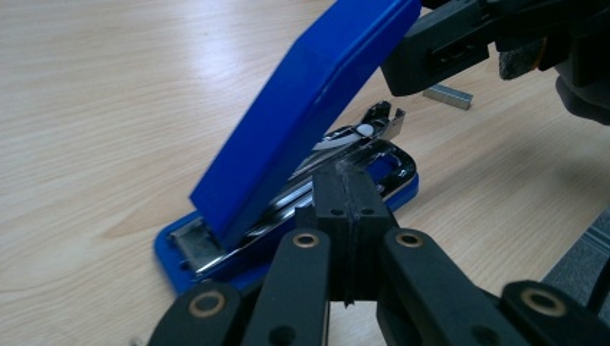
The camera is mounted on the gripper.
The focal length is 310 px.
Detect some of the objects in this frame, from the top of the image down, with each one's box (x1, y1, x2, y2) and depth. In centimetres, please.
- blue stapler: [154, 0, 420, 294]; 10.5 cm
- metal staple strip: [423, 84, 473, 110]; 24.4 cm

